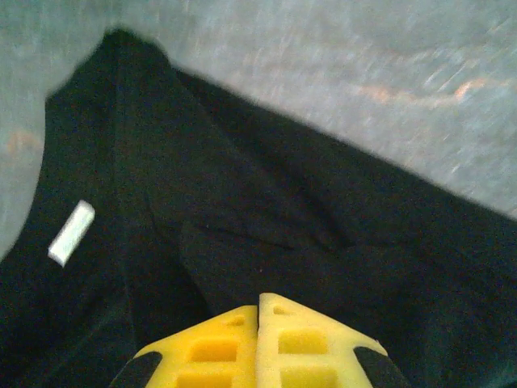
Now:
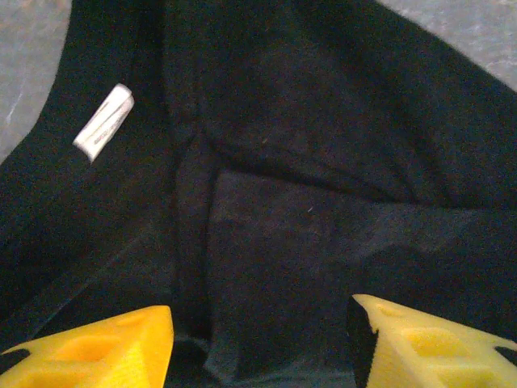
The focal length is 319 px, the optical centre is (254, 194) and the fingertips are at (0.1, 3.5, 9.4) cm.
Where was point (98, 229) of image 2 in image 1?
[69, 320]
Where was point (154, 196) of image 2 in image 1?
[117, 284]
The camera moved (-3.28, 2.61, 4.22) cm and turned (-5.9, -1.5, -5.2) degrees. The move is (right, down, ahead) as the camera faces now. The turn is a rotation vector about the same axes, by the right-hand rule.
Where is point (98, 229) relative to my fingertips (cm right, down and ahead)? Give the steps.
Match in image 1: (69, 320)
Lens distortion: small
Without the rotation = (69, 320) rotated by (5.9, 1.5, 5.2) degrees = (77, 266)
Parallax in y = 266 − 229 = 37 px
Pixels from centre = 266 − 194 = 72 px
Depth = (focal length × move down − pixels from centre × move ahead) ÷ parallax = (319 × 2.61 − 72 × 4.22) ÷ 37 = (832.59 − 303.84) ÷ 37 = 528.75 ÷ 37 = 14.3 cm
Right of the camera = (x − centre x) × depth ÷ focal length = (98 − 254) × 14.3 ÷ 319 = -7.0 cm
Down from the camera = (y − centre y) × depth ÷ focal length = (229 − 194) × 14.3 ÷ 319 = 1.6 cm
Offset = (right, down, depth) − fingertips = (-7.0, 1.6, 14.3) − (0.1, 3.5, 9.4) = (-7.1, -1.9, 4.9) cm
Would the fingertips close on that exact spot? no
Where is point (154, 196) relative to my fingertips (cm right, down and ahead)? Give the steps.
Match in image 1: (117, 284)
Lens distortion: small
Without the rotation = (117, 284) rotated by (5.9, 1.5, 5.2) degrees = (124, 237)
Parallax in y = 237 − 196 = 41 px
Pixels from centre = 237 − 194 = 43 px
Depth = (focal length × move down − pixels from centre × move ahead) ÷ parallax = (319 × 2.61 − 43 × 4.22) ÷ 41 = (832.59 − 181.46) ÷ 41 = 651.13 ÷ 41 = 15.9 cm
Right of the camera = (x − centre x) × depth ÷ focal length = (154 − 254) × 15.9 ÷ 319 = -5.0 cm
Down from the camera = (y − centre y) × depth ÷ focal length = (196 − 194) × 15.9 ÷ 319 = 0.1 cm
Offset = (right, down, depth) − fingertips = (-5.0, 0.1, 15.9) − (0.1, 3.5, 9.4) = (-5.1, -3.4, 6.5) cm
Would the fingertips close on that exact spot? no
